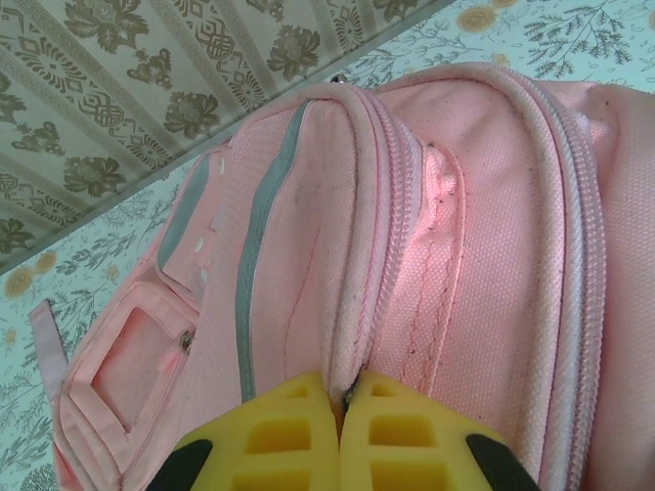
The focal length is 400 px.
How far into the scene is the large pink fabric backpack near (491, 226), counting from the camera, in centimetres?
approximately 10.2 cm
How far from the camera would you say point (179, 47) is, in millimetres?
approximately 404 mm
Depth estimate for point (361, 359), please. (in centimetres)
approximately 8.3 cm
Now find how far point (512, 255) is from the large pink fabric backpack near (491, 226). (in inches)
approximately 0.4 in
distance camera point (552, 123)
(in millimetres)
approximately 107 mm
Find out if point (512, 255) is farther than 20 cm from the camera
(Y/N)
N
